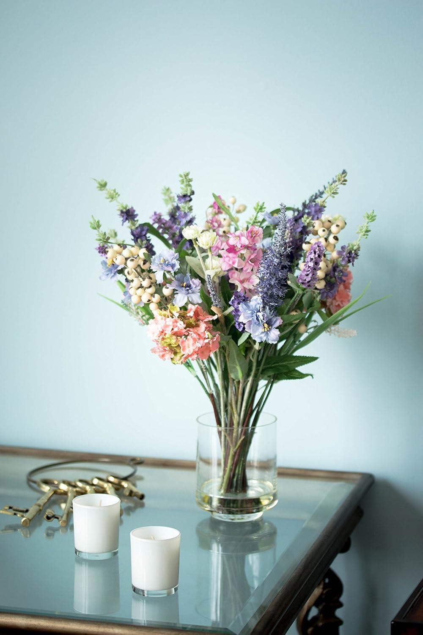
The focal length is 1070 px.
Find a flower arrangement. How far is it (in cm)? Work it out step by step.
Pixel: (234, 294)
Edge pixels: (97, 180), (311, 376)
Apparent size = sqrt((311 - 97)**2 + (376 - 180)**2) = 290 px
Physical size ~ 38.6 cm
Depth = focal length * physical size / apparent size = 1070 * 38.6 / 290 = 142.4 cm
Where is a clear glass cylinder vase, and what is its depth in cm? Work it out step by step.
Pixel: (236, 468)
Edge pixels: (235, 520), (237, 426)
Apparent size = sqrt((237 - 235)**2 + (520 - 426)**2) = 94 px
Physical size ~ 13.0 cm
Depth = focal length * physical size / apparent size = 1070 * 13.0 / 94 = 148.0 cm
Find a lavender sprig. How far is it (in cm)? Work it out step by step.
Pixel: (275, 265)
Edge pixels: (269, 307), (283, 203)
Apparent size = sqrt((283 - 269)**2 + (307 - 203)**2) = 105 px
Physical size ~ 13.3 cm
Depth = focal length * physical size / apparent size = 1070 * 13.3 / 105 = 135.5 cm
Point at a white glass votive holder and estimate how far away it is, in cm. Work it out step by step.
Pixel: (155, 561)
Edge pixels: (155, 526), (155, 596)
Apparent size = 596 - 526 = 70 px
Physical size ~ 8.1 cm
Depth = focal length * physical size / apparent size = 1070 * 8.1 / 70 = 123.8 cm
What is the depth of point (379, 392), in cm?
168.1
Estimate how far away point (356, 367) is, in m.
1.690
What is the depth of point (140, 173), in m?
1.773
